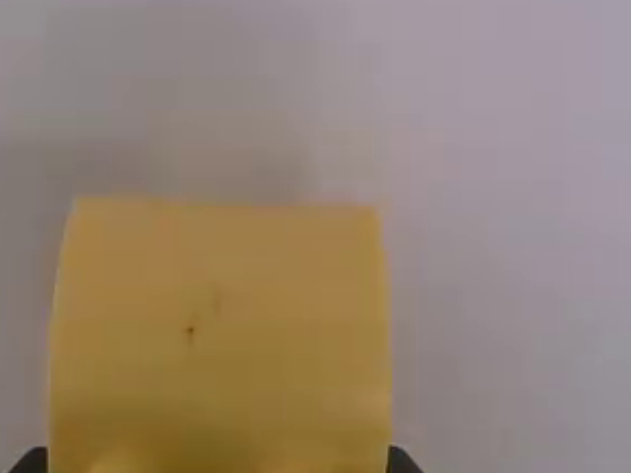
Along the optical axis, what's the offset from the yellow block @ (218, 336) to the spot at (310, 36) in meters? Number only.
0.031
Tell me if the spot at (498, 77) is beyond 0.2 meters from the camera.
nope
Which of these is closer to the viewer: the spot at (496, 82) or the spot at (121, 307)?
spot at (121, 307)
Less than 0.05 meters from the camera: is that where the spot at (430, 373) is?
nope
